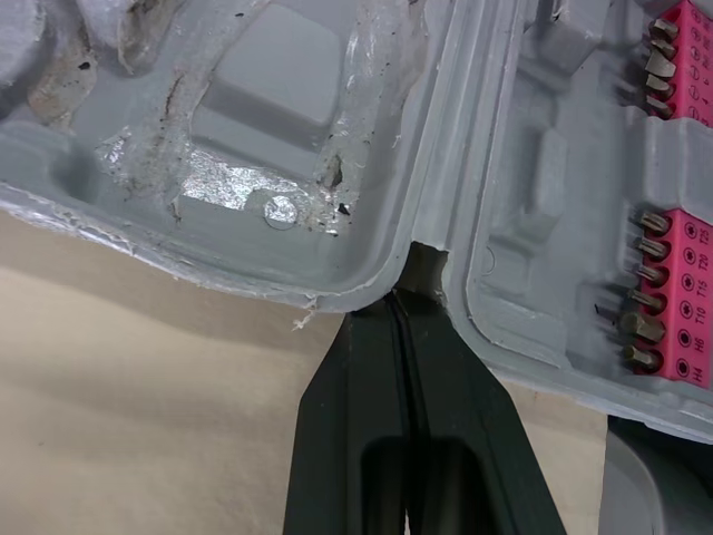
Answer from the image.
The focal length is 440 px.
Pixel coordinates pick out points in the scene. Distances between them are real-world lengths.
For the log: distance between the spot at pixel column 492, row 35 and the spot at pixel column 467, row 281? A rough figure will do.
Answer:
62 mm
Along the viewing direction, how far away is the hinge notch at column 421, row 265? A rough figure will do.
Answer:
91 mm
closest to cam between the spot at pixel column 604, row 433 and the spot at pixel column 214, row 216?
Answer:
the spot at pixel column 214, row 216
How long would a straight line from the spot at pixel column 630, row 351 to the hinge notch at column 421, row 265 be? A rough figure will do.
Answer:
71 mm
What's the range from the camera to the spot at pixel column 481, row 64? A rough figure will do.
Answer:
101 mm
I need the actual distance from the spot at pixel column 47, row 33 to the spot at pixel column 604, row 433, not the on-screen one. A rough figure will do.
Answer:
170 mm
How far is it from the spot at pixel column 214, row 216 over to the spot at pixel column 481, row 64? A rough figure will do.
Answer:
70 mm
